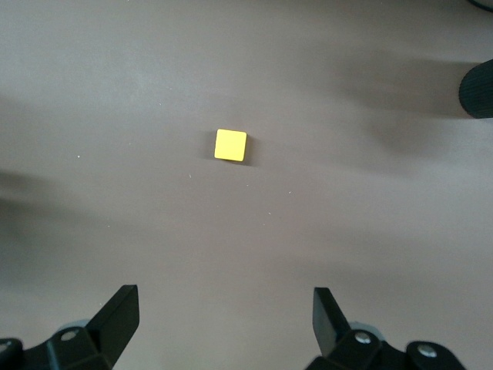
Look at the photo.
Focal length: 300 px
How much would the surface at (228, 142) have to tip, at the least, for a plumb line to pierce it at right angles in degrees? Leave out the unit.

1

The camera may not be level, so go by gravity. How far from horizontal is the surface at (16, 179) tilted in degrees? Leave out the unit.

0

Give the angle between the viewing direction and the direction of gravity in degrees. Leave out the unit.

8

